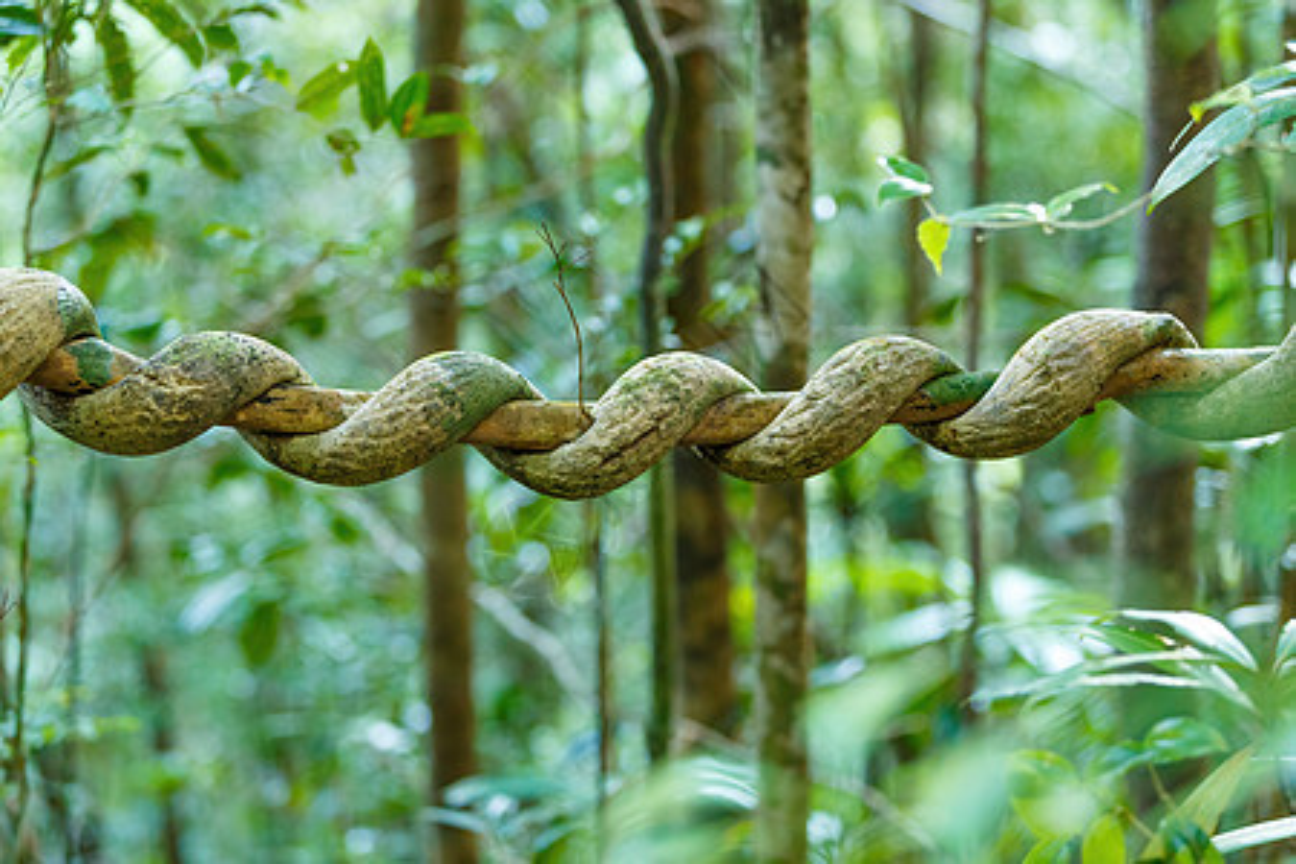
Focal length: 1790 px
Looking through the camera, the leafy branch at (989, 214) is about nine hundred fifty-eight millimetres away.
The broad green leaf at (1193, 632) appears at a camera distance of one thousand twenty-three millimetres.
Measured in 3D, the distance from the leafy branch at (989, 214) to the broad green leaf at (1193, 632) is two hundred seventy-two millimetres.
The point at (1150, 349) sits nine hundred eighteen millimetres from the camera.
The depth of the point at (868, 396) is eight hundred ninety-seven millimetres.
